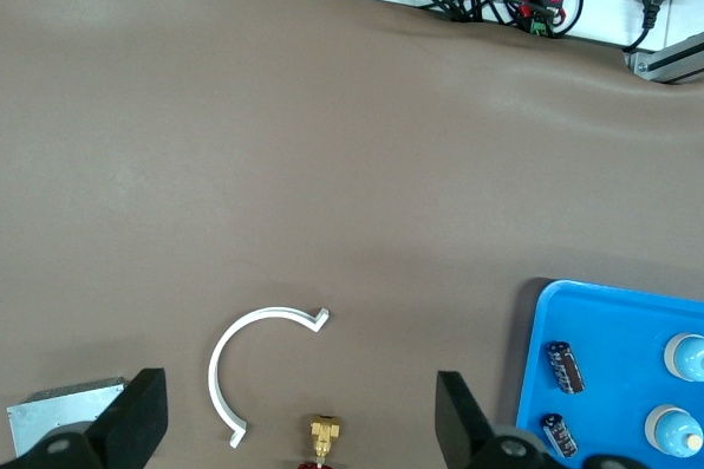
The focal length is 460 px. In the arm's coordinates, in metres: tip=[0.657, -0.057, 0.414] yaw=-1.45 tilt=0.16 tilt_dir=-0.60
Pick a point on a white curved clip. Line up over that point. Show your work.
White curved clip: at (304, 318)
Spot straight below the gripper: (288, 281)
Offset right in the picture ≈ 0.018 m
Offset up in the picture ≈ -0.043 m
Picture right, in the arm's axes = (cos(yaw), sin(yaw)) = (cos(-1.45), sin(-1.45)) = (0.121, -0.993)
Picture up, in the arm's axes = (-sin(yaw), cos(yaw)) = (0.993, 0.121)
Move = offset right * picture right + offset up * picture up = 0.018 * (0.121, -0.993) + (-0.043) * (0.993, 0.121) = (-0.041, -0.023) m
Target = tip + move = (0.657, -0.057) + (-0.041, -0.023) = (0.616, -0.080) m
Length of the move = sqrt((-0.041)^2 + (-0.023)^2) = 0.047 m
Lined up to begin with (within 0.02 m)? 0.047 >= 0.02, so no
